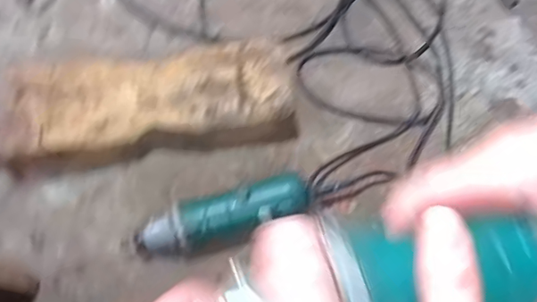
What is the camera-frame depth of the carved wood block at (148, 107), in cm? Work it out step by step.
Edge pixels: (0, 123), (293, 87)
Physical size across the line of sight ≈ 35.2 cm
Size in the image = √((293 − 0)² + (123 − 87)²) = 295 px
Focal length ≈ 540 px
Distance from the camera = focal length × physical size / size in the image = 540 × 35.2 / 295 = 64.4 cm
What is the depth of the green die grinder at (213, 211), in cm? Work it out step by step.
Edge pixels: (134, 243), (310, 195)
Physical size across the line of sight ≈ 20.5 cm
Size in the image = √((310 − 134)² + (243 − 195)²) = 182 px
Distance from the camera = focal length × physical size / size in the image = 540 × 20.5 / 182 = 60.8 cm
